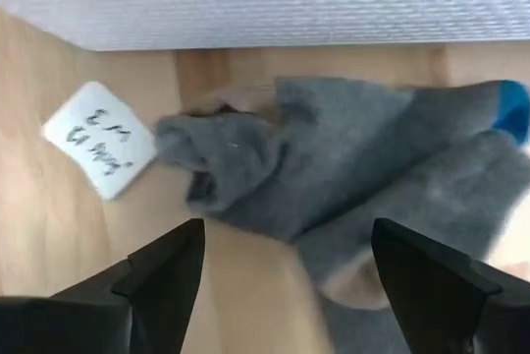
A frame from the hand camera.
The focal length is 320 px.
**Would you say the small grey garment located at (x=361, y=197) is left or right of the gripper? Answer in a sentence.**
The small grey garment located at (x=361, y=197) is positioned to the gripper's right.

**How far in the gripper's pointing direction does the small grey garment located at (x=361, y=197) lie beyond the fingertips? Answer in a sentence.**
Measured along the approach axis, the fingertips are short of the small grey garment located at (x=361, y=197) by 29 mm.

